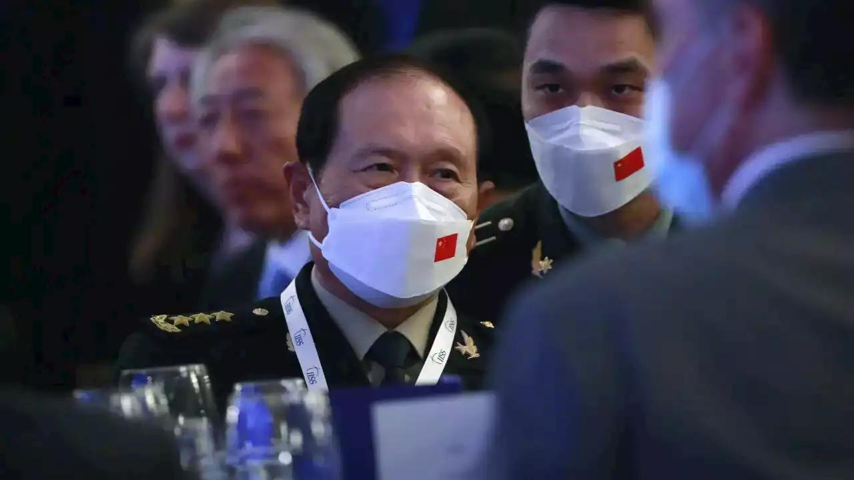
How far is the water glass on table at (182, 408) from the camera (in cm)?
438.0
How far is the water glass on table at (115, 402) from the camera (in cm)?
433.0
